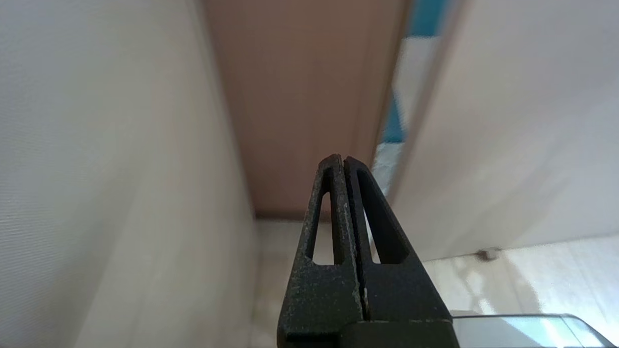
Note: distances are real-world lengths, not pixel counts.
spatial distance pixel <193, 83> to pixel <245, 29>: 0.144 m
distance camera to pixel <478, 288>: 0.836 m
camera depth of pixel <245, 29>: 0.540 m
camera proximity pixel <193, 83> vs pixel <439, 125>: pixel <193, 83>
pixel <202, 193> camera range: 0.493 m
